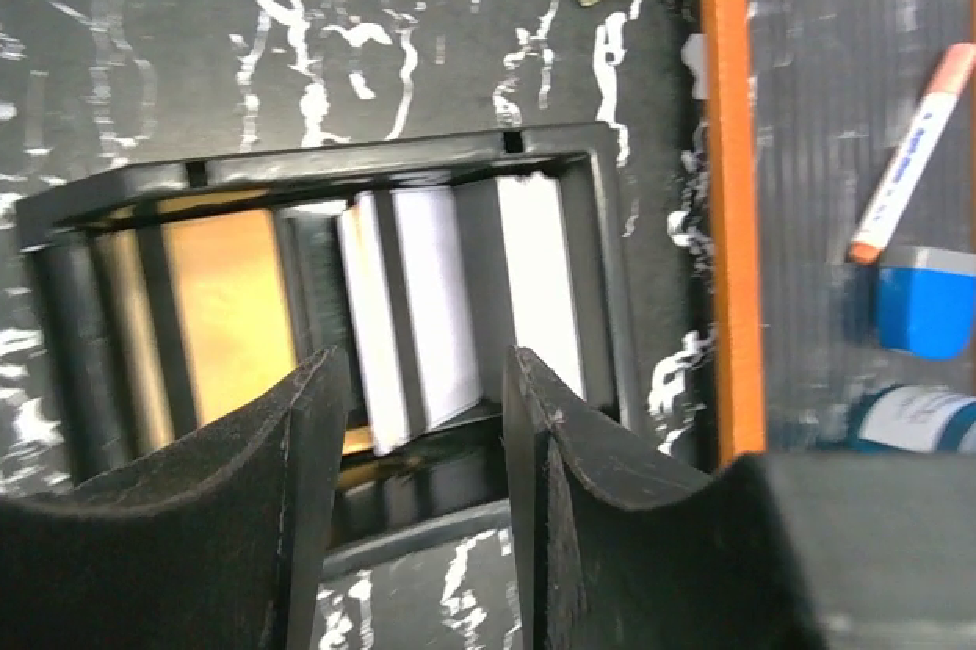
How far do I need to slide sideways to line up with the marker at (951, 77) (centimetres)? A rough figure will do. Use a full sentence.
The side offset from the fingertips to the marker at (951, 77) works out to 25 centimetres right.

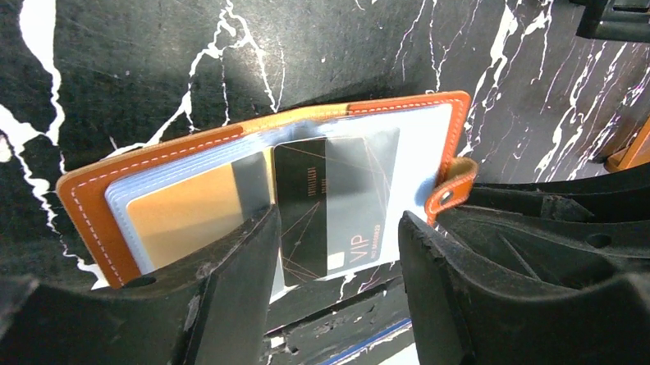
How far do I need to slide sideways to line up with the card holder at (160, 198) (centimetres)? A rough figure will do. Use a full sentence.
The side offset from the fingertips to the card holder works out to 6 centimetres left.

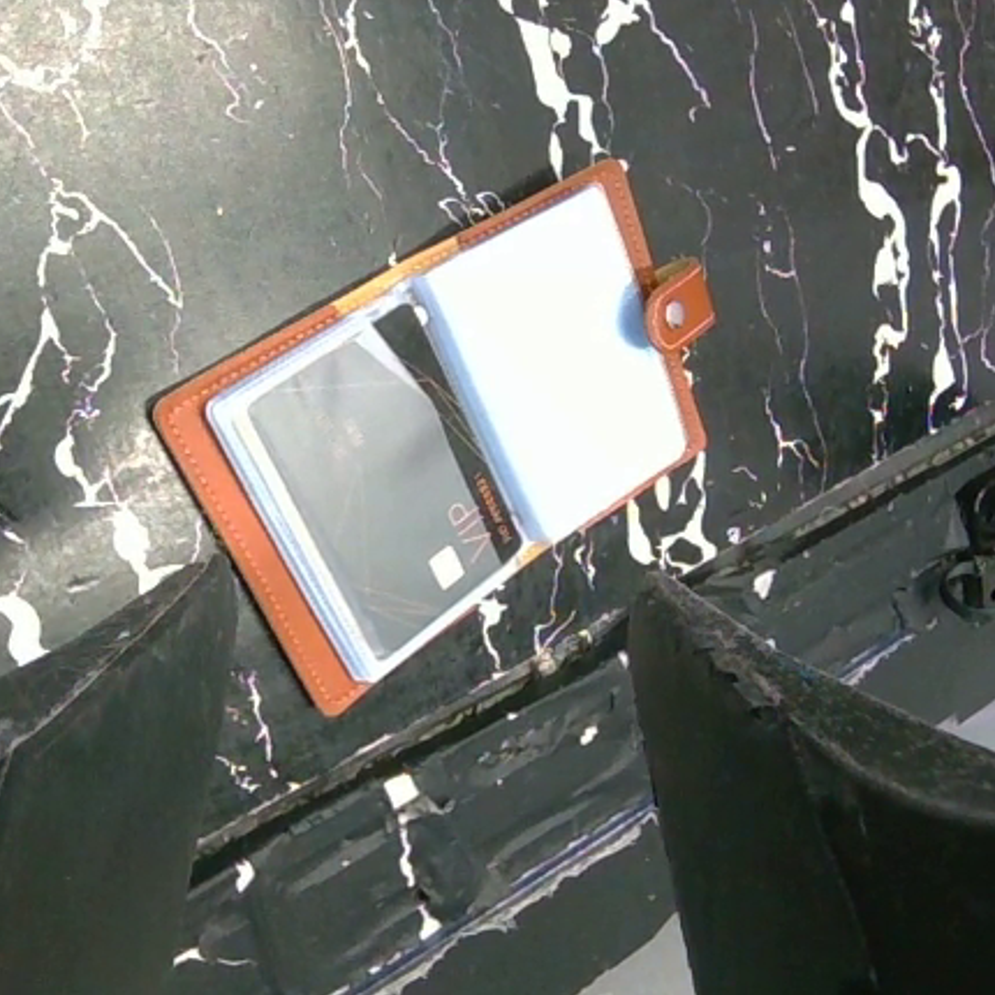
How far do I need to slide sideways to line up with the card holder at (510, 343) (centimetres)? A rough figure will do. Use a full sentence.
The side offset from the fingertips to the card holder at (510, 343) works out to 2 centimetres right.

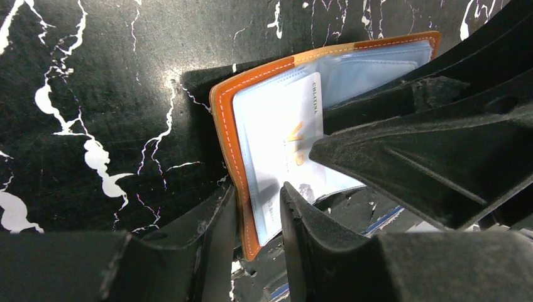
How far do I need to slide sideways to line up with the card holder at (352, 55) (centimetres)? A rough figure will do. Use a full sentence.
The side offset from the fingertips to the card holder at (352, 55) works out to 5 centimetres right.

